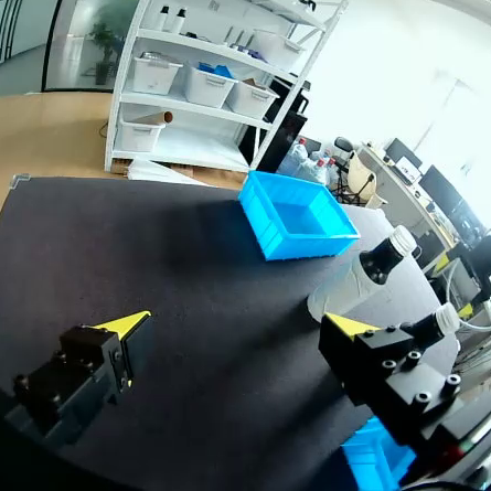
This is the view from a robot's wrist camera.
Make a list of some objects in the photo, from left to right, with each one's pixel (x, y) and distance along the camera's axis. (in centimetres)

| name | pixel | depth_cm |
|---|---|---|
| white plastic bin | [131, 137] | 132.7 |
| white plastic bin | [151, 75] | 107.8 |
| cardboard tube | [163, 117] | 128.9 |
| white metal shelf | [174, 100] | 122.2 |
| white metal shelf | [174, 145] | 165.9 |
| white plastic bin | [202, 87] | 121.4 |
| white metal shelf | [224, 51] | 108.9 |
| white plastic bin | [247, 99] | 136.2 |
| white plastic bin | [280, 52] | 114.3 |
| blue plastic bin | [290, 217] | 51.2 |
| white bottle | [297, 153] | 202.0 |
| white bottle | [356, 280] | 28.9 |
| computer monitor | [396, 150] | 229.7 |
| white desk | [406, 205] | 214.3 |

